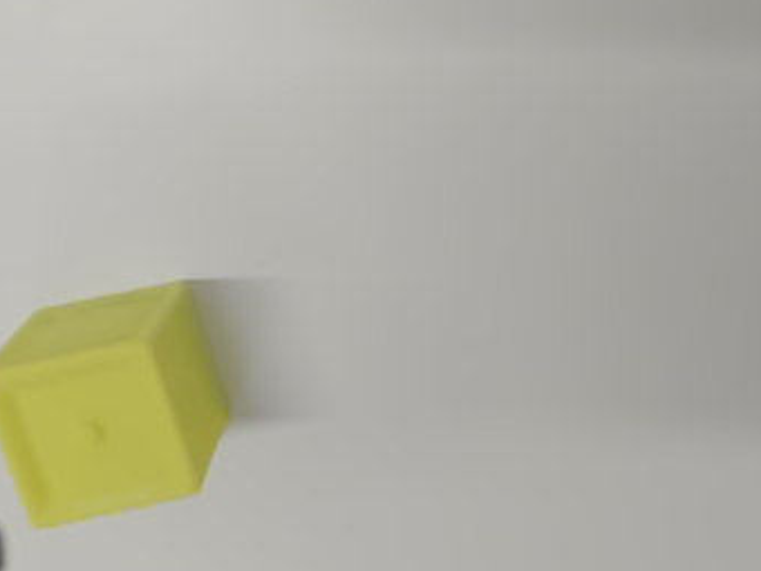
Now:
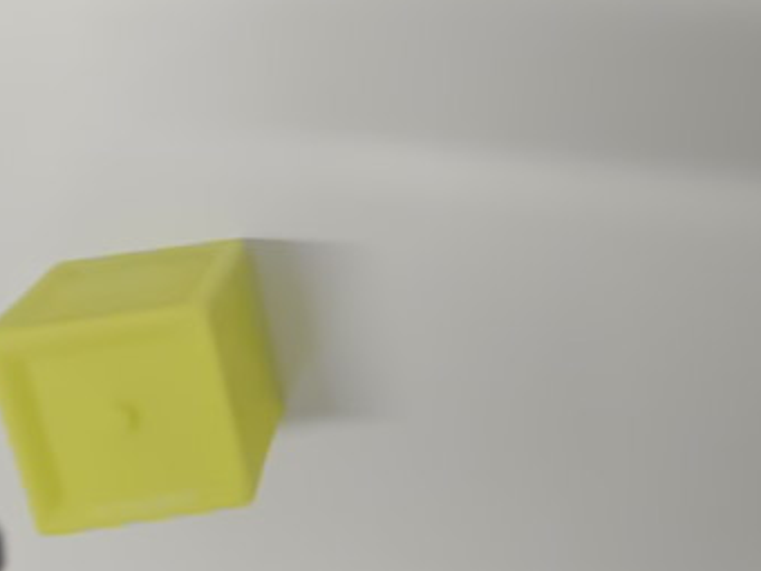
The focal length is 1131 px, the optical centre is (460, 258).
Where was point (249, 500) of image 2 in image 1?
[198, 491]
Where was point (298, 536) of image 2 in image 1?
[253, 518]
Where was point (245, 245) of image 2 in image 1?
[186, 285]
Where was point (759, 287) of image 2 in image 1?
[611, 291]
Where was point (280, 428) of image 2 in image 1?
[227, 430]
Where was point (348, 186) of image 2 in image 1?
[266, 232]
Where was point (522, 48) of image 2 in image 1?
[397, 112]
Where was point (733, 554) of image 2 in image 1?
[613, 510]
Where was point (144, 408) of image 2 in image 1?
[108, 424]
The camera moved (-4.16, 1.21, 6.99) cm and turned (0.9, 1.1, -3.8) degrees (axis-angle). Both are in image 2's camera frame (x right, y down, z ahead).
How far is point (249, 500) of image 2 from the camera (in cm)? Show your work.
In image 1: (198, 491)
Lens distortion: small
Without the rotation = (198, 491) rotated by (-0.9, -1.1, 3.8) degrees = (159, 492)
Parallax in x = 159 − 249 = -90 px
Pixels from centre = 159 − 460 = -301 px
Depth = (focal length × move right − pixels from centre × move ahead) / parallax = (1131 × (-4.16) − (-301) × 6.99) / (-90) = (-4704.96 − (-2103.99)) / (-90) = -2600.97 / (-90) = 28.9 cm
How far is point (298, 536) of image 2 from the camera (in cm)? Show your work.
In image 1: (253, 518)
Lens distortion: small
Without the rotation = (253, 518) rotated by (-0.9, -1.1, 3.8) degrees = (212, 523)
Parallax in x = 212 − 298 = -86 px
Pixels from centre = 212 − 460 = -248 px
Depth = (focal length × move right − pixels from centre × move ahead) / parallax = (1131 × (-4.16) − (-248) × 6.99) / (-86) = (-4704.96 − (-1733.52)) / (-86) = -2971.44 / (-86) = 34.6 cm
